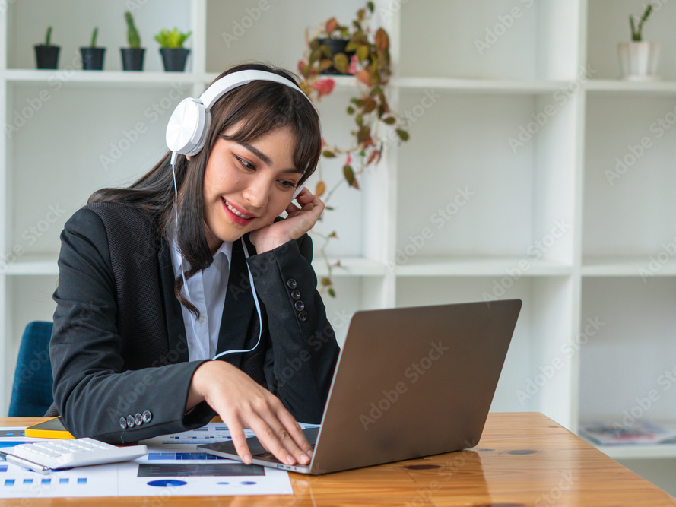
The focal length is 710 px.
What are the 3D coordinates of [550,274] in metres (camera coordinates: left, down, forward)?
(-0.69, 0.07, 2.31)

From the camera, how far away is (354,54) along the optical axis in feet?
7.53

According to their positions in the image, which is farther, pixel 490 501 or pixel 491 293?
pixel 491 293

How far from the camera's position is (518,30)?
2.61 m

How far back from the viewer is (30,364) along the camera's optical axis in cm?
148

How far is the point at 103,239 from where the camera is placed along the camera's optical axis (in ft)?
4.17

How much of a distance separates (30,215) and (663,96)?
7.52 ft

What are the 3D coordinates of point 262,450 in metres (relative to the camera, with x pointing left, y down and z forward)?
(0.10, 0.26, 0.94)

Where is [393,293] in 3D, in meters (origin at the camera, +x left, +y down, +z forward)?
(-0.18, 0.12, 2.24)

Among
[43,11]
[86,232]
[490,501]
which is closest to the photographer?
[490,501]

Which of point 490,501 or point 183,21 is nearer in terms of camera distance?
point 490,501

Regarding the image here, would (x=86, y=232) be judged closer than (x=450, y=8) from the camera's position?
Yes

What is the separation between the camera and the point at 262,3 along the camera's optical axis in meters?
2.47

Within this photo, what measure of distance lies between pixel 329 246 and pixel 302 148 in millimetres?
1260

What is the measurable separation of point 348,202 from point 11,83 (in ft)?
3.80

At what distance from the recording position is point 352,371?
0.81 meters

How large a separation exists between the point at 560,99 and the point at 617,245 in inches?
25.3

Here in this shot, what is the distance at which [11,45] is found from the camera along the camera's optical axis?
227 cm

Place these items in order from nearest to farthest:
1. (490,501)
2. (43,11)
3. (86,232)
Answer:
(490,501) → (86,232) → (43,11)

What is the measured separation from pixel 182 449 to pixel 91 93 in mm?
1790

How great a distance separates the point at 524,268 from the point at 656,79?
816mm

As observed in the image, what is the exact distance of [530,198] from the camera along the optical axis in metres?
2.65

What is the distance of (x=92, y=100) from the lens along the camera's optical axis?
2.43 metres
